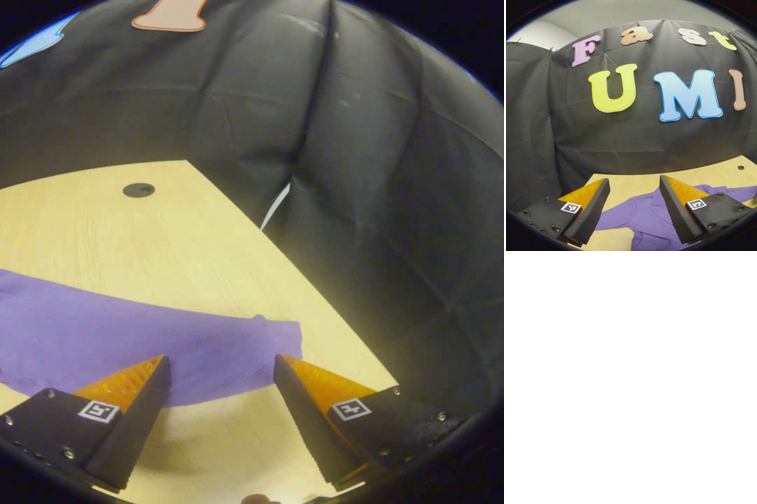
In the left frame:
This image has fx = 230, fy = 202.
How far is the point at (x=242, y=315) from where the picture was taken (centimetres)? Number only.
19.4
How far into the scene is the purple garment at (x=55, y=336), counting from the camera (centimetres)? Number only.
11.1
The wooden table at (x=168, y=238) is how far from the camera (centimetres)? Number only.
24.7
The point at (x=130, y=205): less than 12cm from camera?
No.
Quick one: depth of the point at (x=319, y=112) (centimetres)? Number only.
42.9
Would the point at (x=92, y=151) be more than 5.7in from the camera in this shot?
Yes.
